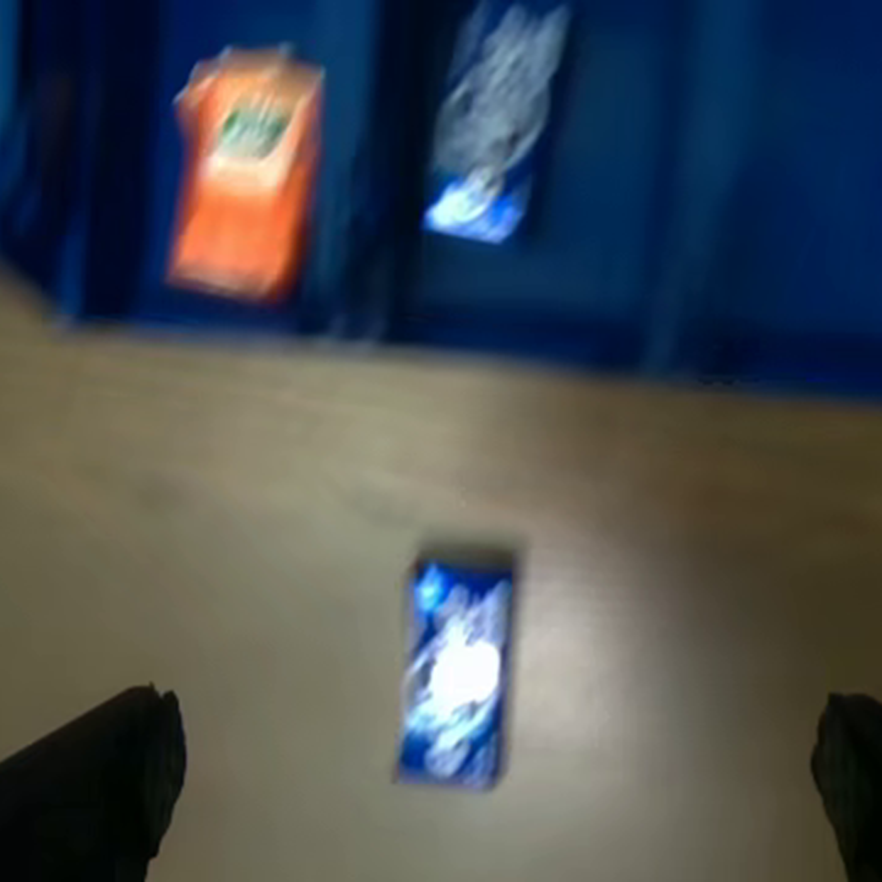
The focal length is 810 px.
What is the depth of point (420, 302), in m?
0.28
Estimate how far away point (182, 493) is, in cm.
30.1
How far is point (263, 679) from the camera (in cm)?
30.4
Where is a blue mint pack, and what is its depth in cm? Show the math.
Location: (493, 118)
Edge pixels: (442, 106), (545, 127)
Size in the image = sqrt((545 - 442)^2 + (127 - 106)^2) = 105 px
Actual size ≈ 3.5 cm
Distance from the camera = focal length * actual size / size in the image = 810 * 3.5 / 105 = 27.0 cm
